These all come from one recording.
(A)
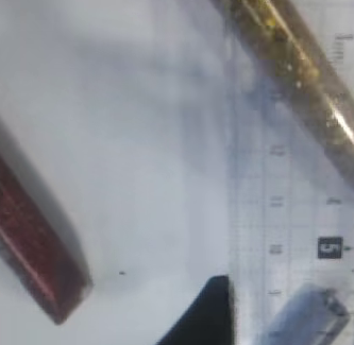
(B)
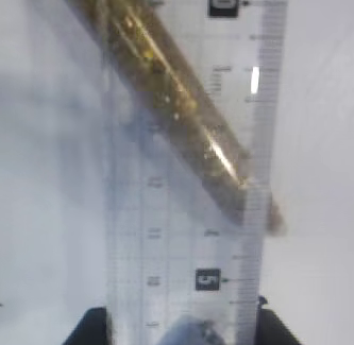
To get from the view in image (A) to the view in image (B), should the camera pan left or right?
right
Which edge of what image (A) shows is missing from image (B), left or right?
left
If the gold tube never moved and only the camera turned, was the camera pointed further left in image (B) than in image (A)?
no
